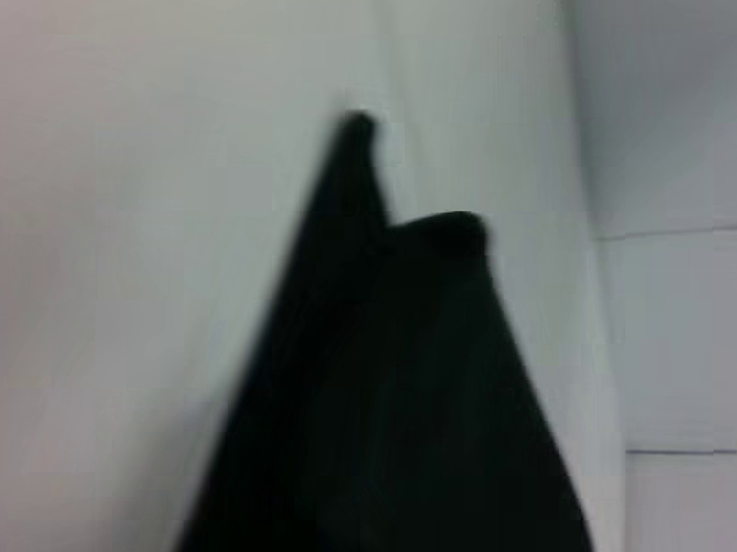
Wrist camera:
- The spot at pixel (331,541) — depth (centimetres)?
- 25 centimetres
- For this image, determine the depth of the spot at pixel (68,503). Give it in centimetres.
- 16 centimetres
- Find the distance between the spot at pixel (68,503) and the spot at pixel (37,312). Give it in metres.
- 0.04 metres
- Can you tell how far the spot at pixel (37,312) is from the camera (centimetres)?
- 15 centimetres
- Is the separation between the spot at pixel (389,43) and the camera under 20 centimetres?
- no
